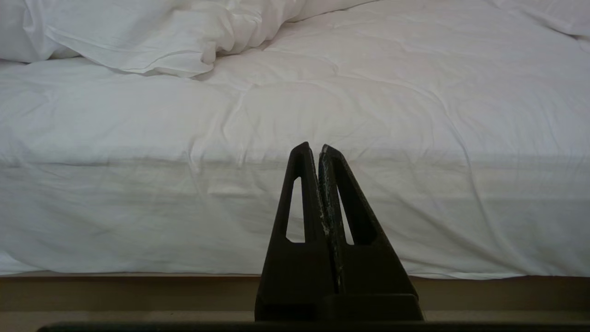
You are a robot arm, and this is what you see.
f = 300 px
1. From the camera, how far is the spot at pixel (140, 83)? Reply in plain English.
Its depth is about 48.5 centimeters.
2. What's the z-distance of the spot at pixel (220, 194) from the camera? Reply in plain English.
It's 41.2 centimeters away.
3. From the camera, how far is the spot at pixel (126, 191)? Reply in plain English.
Somewhere near 42.1 centimeters.
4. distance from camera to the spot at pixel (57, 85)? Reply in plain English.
Approximately 48.7 centimeters.
